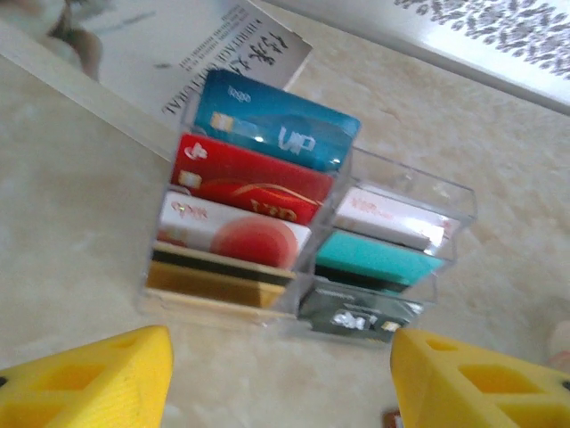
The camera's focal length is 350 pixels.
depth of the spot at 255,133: 19.0 cm.
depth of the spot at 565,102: 58.9 cm.
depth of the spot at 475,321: 32.6 cm.
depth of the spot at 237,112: 18.5 cm.
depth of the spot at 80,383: 7.2 cm.
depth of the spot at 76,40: 23.7 cm.
